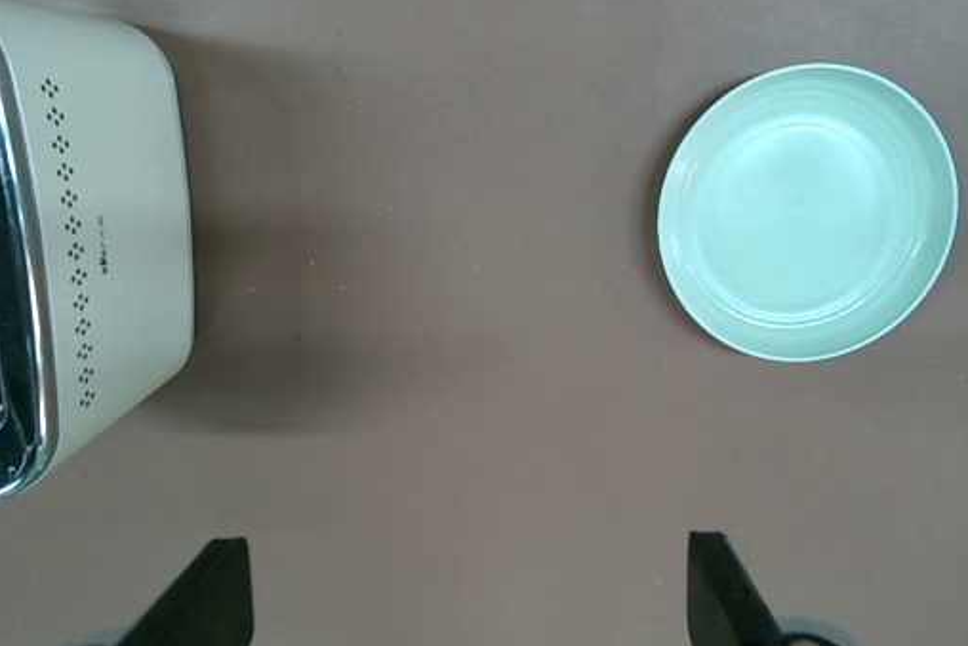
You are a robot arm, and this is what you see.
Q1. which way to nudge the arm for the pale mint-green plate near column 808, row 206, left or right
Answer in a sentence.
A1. In this image, the pale mint-green plate near column 808, row 206 sits on the gripper's right.

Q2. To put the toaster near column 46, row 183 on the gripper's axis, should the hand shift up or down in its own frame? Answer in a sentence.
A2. In the tool frame, pointing straight at the toaster near column 46, row 183 requires the gripper to move up.

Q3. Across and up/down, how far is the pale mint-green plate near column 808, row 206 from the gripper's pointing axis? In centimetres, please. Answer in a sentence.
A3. Aligning the claw with the pale mint-green plate near column 808, row 206 in the gripper's frame takes 20.6 centimetres right and 7.7 centimetres up.

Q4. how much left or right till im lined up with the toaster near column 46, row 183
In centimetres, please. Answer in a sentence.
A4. In the left-right direction, the toaster near column 46, row 183 is displaced from the claw by 21.2 centimetres left.

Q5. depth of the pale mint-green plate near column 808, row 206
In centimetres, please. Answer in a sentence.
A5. The pale mint-green plate near column 808, row 206 appears at a camera distance of 50.1 centimetres.

